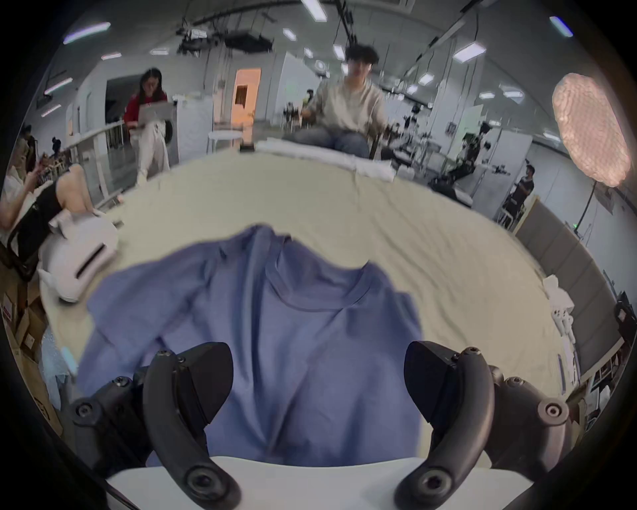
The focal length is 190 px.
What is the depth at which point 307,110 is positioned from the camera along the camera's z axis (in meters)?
1.045

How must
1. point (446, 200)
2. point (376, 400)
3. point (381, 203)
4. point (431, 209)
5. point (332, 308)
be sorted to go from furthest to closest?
1. point (446, 200)
2. point (431, 209)
3. point (381, 203)
4. point (332, 308)
5. point (376, 400)

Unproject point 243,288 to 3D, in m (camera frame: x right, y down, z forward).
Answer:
(-0.092, 0.040, 0.214)

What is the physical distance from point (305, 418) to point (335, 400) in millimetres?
35

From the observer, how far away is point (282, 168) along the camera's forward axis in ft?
2.063

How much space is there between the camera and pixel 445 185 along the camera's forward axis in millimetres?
2141

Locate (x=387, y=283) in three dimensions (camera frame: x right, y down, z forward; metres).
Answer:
(0.101, 0.041, 0.262)

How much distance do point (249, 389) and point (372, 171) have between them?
897 millimetres

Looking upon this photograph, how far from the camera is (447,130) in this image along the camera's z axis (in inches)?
151.49

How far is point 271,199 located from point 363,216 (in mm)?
232

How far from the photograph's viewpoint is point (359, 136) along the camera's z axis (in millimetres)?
1063

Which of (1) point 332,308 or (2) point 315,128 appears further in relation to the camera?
(2) point 315,128

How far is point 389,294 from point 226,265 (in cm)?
22.6

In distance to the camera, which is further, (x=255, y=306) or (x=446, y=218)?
(x=446, y=218)

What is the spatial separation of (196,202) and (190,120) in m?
2.077

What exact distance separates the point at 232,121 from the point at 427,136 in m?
6.258

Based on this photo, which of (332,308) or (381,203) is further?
(381,203)

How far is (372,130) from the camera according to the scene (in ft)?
3.542

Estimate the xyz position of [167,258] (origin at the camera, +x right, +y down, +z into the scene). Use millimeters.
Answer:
(-216, 5, 212)

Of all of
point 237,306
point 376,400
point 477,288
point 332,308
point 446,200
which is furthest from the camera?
point 446,200

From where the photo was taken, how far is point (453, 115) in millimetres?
3504

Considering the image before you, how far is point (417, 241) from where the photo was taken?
1.376 feet

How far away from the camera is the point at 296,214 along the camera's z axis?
1.304 ft
